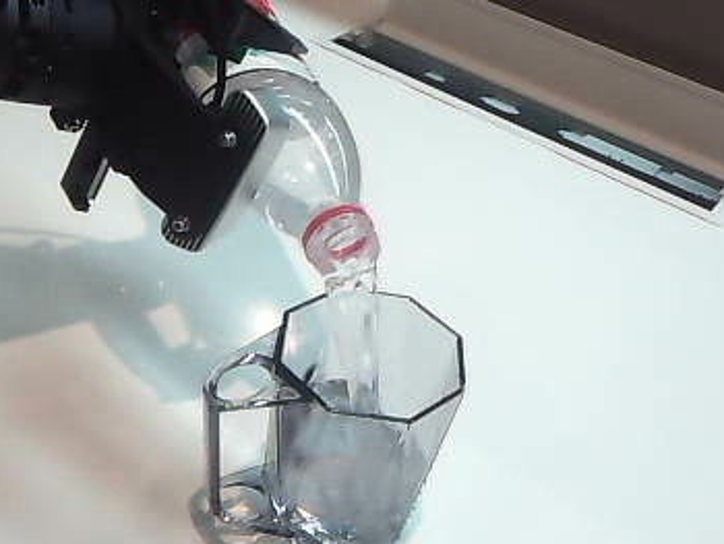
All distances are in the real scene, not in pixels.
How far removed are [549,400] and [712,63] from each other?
1.412 ft

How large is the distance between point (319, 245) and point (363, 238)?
19mm

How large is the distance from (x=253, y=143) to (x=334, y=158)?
4.3cm

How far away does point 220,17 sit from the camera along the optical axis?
16.02 inches

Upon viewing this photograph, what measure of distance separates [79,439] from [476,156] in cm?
41.2

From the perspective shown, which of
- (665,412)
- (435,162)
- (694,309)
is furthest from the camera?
(435,162)

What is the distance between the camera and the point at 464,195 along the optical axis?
0.701 m

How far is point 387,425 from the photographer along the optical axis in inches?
14.30

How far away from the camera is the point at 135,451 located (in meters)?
0.459

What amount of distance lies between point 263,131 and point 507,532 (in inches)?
8.99

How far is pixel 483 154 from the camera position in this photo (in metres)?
0.760

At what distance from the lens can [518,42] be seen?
87.4 centimetres

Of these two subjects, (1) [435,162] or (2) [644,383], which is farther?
(1) [435,162]

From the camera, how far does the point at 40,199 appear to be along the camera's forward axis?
61.2cm

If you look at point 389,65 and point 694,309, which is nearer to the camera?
point 694,309

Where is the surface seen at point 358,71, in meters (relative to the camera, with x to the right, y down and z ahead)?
(-0.003, -0.182, 0.846)

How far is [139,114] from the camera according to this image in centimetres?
39.5

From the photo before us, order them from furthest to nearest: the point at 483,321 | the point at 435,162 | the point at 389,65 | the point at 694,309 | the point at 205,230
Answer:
1. the point at 389,65
2. the point at 435,162
3. the point at 694,309
4. the point at 483,321
5. the point at 205,230

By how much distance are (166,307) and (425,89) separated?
15.04 inches

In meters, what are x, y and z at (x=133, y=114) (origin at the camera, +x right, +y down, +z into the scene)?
(-0.097, -0.067, 0.397)

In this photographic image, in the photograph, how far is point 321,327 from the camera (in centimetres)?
41.1

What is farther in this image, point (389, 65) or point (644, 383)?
point (389, 65)

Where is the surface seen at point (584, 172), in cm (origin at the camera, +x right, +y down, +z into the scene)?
(18.1, -8.1, 76.1)
